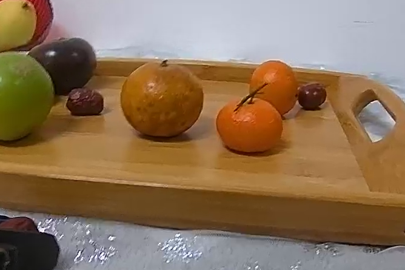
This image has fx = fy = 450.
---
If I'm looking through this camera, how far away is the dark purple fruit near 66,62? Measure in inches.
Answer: 14.6
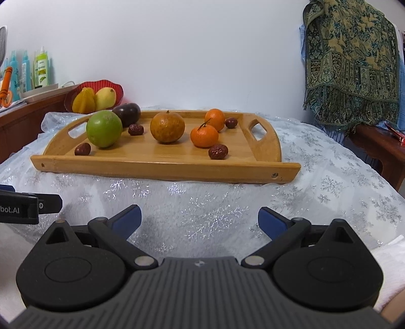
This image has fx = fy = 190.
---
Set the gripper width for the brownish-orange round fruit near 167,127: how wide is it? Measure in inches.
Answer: 2.1
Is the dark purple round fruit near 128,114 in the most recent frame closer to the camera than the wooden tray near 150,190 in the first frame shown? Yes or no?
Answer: no
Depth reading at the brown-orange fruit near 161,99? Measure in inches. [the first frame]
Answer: 10.8
